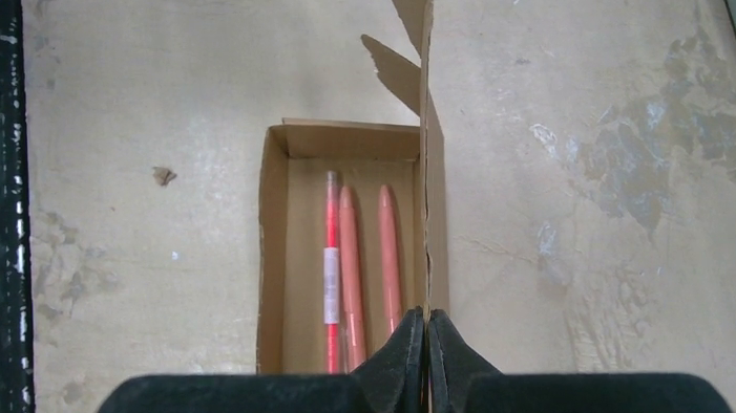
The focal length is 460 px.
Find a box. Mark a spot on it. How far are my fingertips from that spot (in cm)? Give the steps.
Where the fingertips would meet: at (426, 305), depth ≈ 14.8 cm
Box: at (379, 154), depth ≈ 31.2 cm
Ahead = object depth − fingertip depth = 31.2 − 14.8 = 16.4 cm
Right of the fingertips ≈ -3.4 cm
Down from the fingertips ≈ -7.4 cm
Total distance = √(ahead² + right² + down²) = √(16.4² + (-3.4)² + (-7.4)²) = 18.3 cm
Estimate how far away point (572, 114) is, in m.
0.345
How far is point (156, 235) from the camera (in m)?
0.317
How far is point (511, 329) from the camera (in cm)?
31.5
